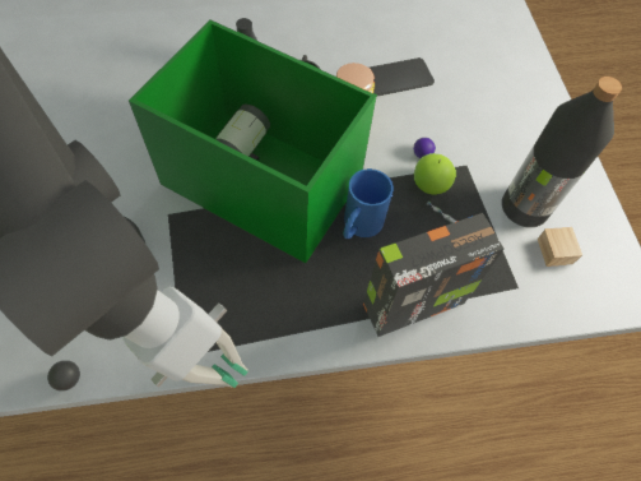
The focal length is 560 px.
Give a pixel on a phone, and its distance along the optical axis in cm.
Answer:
(400, 77), 111.9 cm

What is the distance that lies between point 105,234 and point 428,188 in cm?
65.1

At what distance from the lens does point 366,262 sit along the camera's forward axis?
0.93 metres

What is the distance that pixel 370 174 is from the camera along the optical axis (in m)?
0.90

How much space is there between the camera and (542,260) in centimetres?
94.7

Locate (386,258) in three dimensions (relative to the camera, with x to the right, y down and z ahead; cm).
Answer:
(8.5, 2.3, 71.3)

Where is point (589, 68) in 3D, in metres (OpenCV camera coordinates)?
(1.206, -0.772, 2.450)

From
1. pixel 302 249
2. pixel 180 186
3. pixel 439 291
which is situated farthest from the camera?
pixel 180 186

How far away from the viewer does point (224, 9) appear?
1202mm

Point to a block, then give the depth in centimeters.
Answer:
(560, 246), 92.0 centimeters

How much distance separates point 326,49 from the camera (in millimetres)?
1159

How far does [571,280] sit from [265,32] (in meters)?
0.78

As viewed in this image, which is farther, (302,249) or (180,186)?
(180,186)

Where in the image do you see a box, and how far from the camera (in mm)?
[430,273], 705 mm

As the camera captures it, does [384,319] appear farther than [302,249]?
No

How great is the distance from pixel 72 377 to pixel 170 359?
0.33m

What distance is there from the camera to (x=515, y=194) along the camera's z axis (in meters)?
0.94

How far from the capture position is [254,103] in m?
0.99

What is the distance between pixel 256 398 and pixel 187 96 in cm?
109.7

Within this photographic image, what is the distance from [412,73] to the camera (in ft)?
3.69

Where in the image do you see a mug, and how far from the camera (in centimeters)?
[370, 193], 95.1 centimeters
